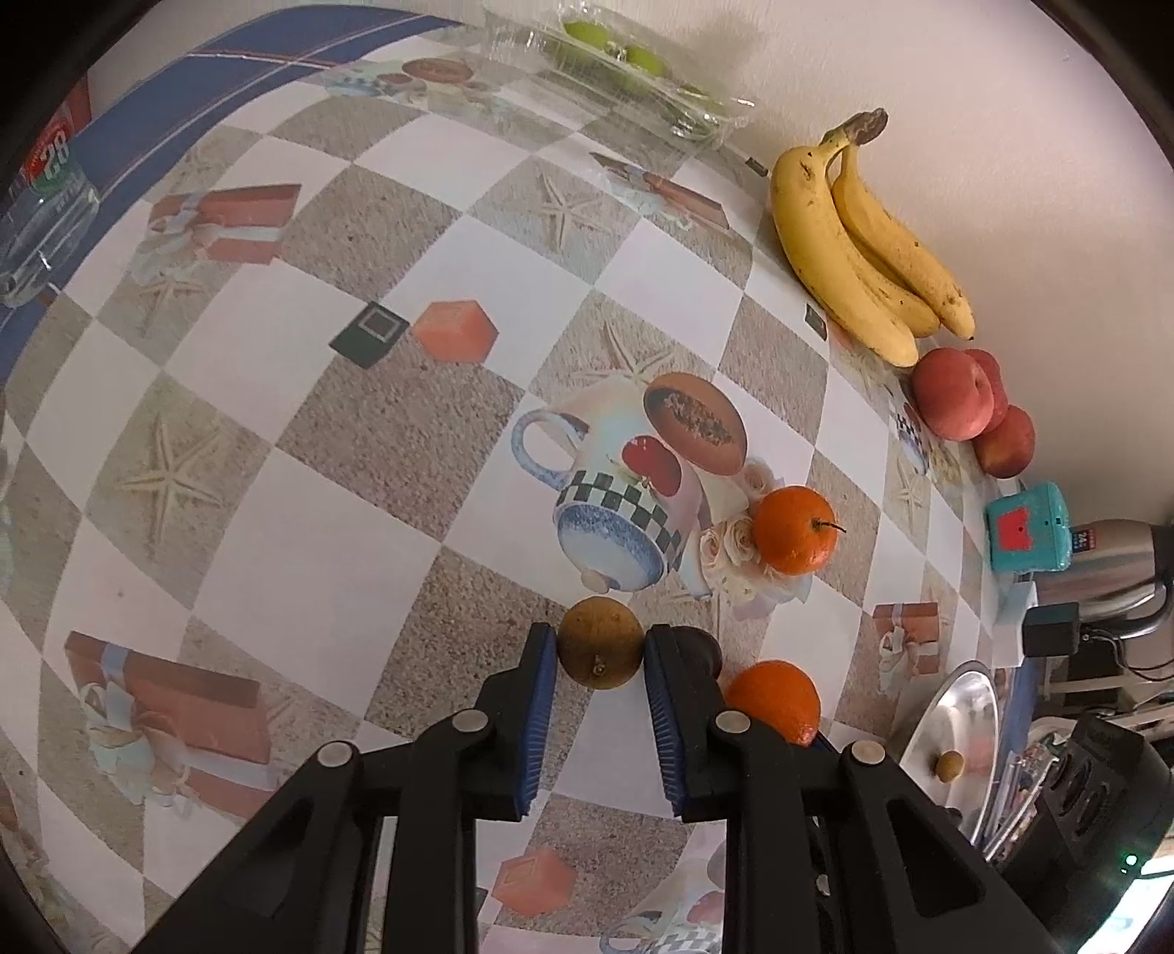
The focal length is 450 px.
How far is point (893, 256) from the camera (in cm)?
23.3
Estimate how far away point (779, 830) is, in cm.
5.0
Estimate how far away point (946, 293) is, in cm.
23.6
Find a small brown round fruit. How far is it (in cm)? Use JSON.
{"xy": [600, 652], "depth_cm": 11.9}
